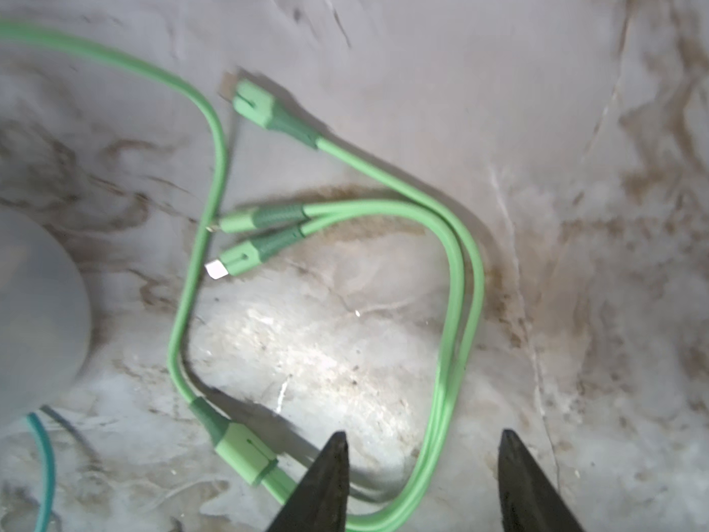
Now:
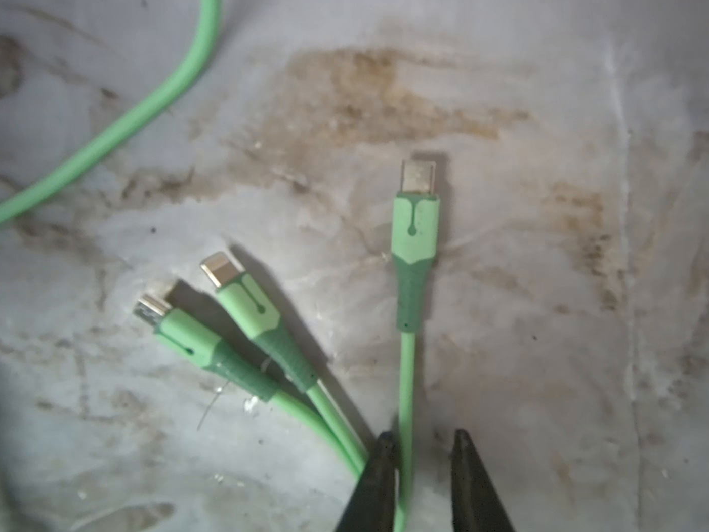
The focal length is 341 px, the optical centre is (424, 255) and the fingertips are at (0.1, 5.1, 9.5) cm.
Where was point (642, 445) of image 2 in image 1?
[555, 450]
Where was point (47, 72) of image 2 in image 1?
[160, 210]
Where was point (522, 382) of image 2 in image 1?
[458, 399]
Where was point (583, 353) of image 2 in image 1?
[500, 379]
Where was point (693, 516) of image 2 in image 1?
[606, 511]
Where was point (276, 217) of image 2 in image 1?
[288, 289]
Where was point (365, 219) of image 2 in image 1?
[343, 288]
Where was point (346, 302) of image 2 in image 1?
[334, 343]
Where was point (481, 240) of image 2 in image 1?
[420, 300]
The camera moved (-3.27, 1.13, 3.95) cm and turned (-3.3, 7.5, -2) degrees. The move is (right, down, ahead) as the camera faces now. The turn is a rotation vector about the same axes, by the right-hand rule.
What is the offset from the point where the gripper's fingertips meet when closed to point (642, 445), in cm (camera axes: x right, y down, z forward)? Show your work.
Match in image 1: (555, 450)
Lens distortion: small
Corrected for the turn = (555, 450) rotated by (3.3, -7.5, 2) degrees = (497, 421)
Parallax in x = 497 − 642 = -145 px
Pixels from centre = 497 − 424 = 73 px
Depth = (focal length × move right − pixels from centre × move ahead) ÷ parallax = (341 × (-3.27) − 73 × 3.95) ÷ (-145) = (-1115.07 − 288.35) ÷ (-145) = -1403.42 ÷ (-145) = 9.7 cm
Right of the camera ≈ 6.2 cm
Down from the camera ≈ 5.1 cm
Offset = (right, down, depth) − fingertips = (6.2, 5.1, 9.7) − (0.1, 5.1, 9.5) = (6.1, 0.0, 0.2) cm
Between the fingers? no
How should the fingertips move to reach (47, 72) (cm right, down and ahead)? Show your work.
Match in image 1: (160, 210)
Lens distortion: small
Corrected for the turn = (160, 210) rotated by (3.3, -7.5, 2) degrees = (79, 172)
Parallax in y = 172 − 72 = 100 px
Pixels from centre = 172 − 255 = -83 px
Depth = (focal length × move down − pixels from centre × move ahead) ÷ parallax = (341 × 1.13 − (-83) × 3.95) ÷ 100 = (385.33 − (-327.85)) ÷ 100 = 713.18 ÷ 100 = 7.1 cm
Right of the camera ≈ -7.9 cm
Down from the camera ≈ -3.6 cm
Offset = (right, down, depth) − fingertips = (-7.9, -3.6, 7.1) − (0.1, 5.1, 9.5) = (-8.0, -8.7, -2.4) cm
Between the fingers? no
